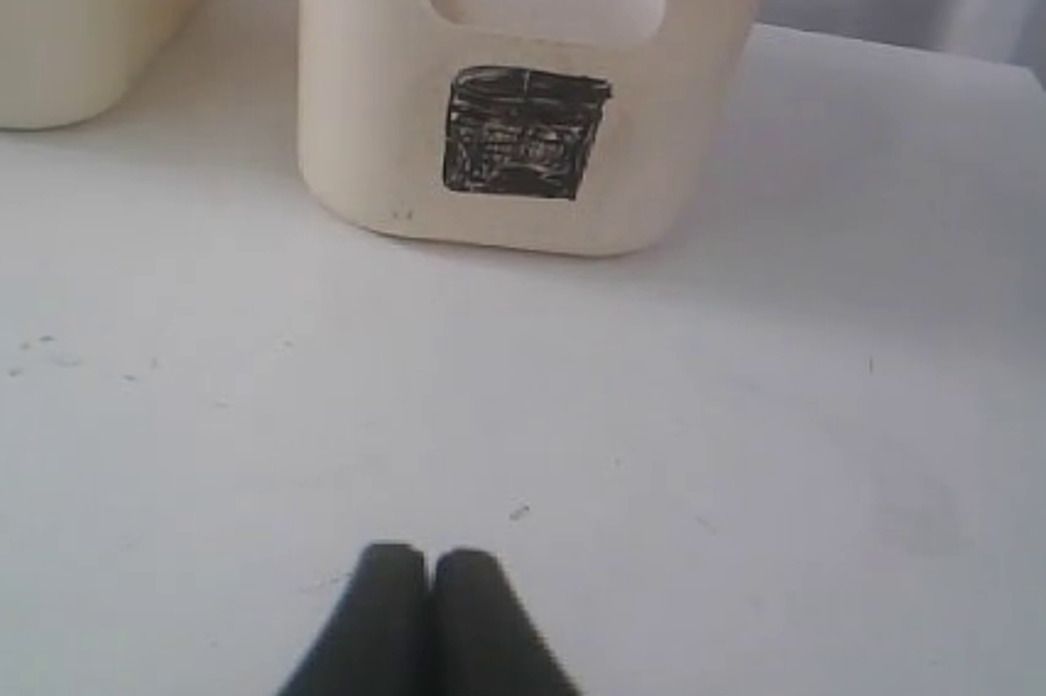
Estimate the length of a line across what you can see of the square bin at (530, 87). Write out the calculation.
True size ~ 16.2 cm
Opposite edges: (302, 11), (755, 11)
Size in the image = 755 - 302 = 453 px
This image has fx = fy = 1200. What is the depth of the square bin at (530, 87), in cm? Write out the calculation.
Depth = focal length * true size / size in the image = 1200 * 16.2 / 453 = 42.9 cm
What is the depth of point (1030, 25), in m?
0.78
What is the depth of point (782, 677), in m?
0.33
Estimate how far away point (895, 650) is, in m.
0.35
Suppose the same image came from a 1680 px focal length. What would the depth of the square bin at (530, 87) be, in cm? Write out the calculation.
Depth = focal length * true size / size in the image = 1680 * 16.2 / 453 = 60.1 cm
